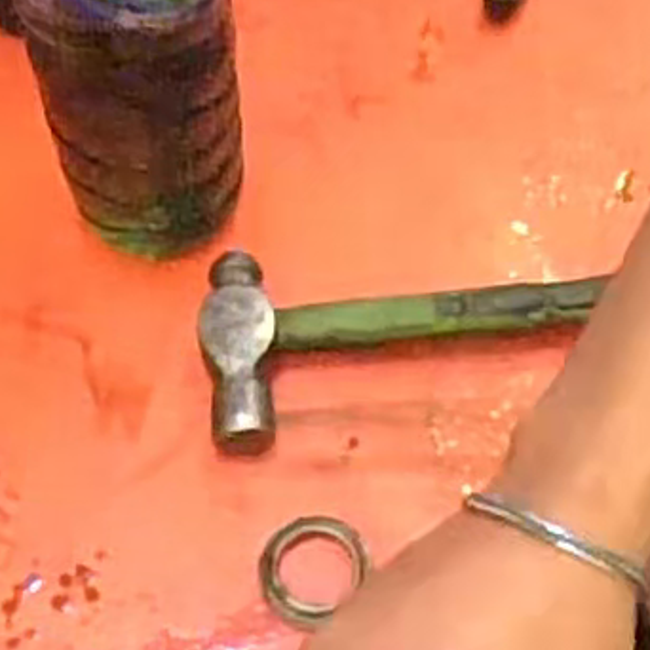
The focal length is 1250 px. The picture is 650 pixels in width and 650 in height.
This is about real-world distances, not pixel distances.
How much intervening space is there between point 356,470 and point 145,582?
109 millimetres

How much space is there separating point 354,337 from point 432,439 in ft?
0.201

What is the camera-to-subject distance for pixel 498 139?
68.7cm

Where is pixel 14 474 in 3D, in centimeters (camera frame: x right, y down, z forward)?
(-14.7, 7.0, 59.3)

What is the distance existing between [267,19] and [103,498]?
0.298 m

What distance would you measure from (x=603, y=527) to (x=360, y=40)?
17.47 inches

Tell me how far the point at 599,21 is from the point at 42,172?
0.340m

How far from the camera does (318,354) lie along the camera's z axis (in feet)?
1.985

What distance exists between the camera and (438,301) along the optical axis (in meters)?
0.605

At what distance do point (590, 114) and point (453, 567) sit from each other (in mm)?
418

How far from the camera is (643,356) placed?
1.138 feet

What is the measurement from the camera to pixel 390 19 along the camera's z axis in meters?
0.732

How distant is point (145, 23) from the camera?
0.496 meters

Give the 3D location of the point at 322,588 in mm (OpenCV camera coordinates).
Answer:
(-1, 115, 558)

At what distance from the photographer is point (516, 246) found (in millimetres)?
657

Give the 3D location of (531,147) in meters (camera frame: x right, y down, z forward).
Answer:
(0.113, -0.098, 0.684)

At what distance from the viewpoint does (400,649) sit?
0.325m

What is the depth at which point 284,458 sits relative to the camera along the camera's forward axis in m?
0.596
